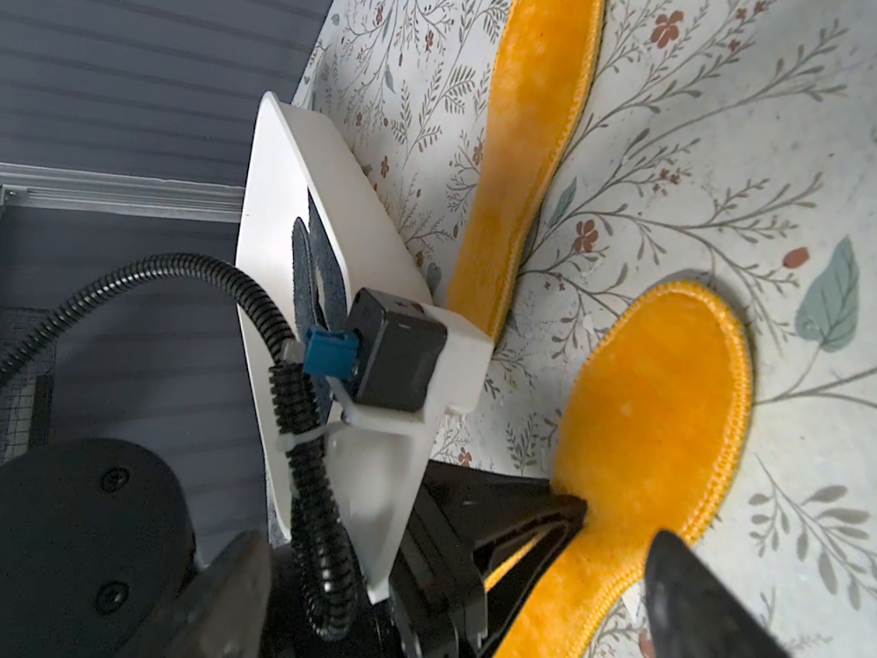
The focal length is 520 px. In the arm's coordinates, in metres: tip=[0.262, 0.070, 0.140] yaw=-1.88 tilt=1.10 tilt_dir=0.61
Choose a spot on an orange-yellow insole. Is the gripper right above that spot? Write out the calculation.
Orange-yellow insole: pixel (662, 396)
Where the gripper would land: (815, 464)
Gap right in the picture ≈ -0.052 m
Gap up in the picture ≈ 0.014 m
Picture right, in the arm's axes = (cos(yaw), sin(yaw)) = (cos(-1.88), sin(-1.88)) = (-0.304, -0.953)
Picture up, in the arm's axes = (-sin(yaw), cos(yaw)) = (0.953, -0.304)
Move = gap right × picture right + gap up × picture up = -0.052 × (-0.304, -0.953) + 0.014 × (0.953, -0.304) = (0.029, 0.045) m
Target = tip + move = (0.262, 0.070) + (0.029, 0.045) = (0.291, 0.115) m
Distance to move = √(0.029² + 0.045²) = 0.054 m
Lined up (within 0.02 m)? 0.054 ≥ 0.02, so no
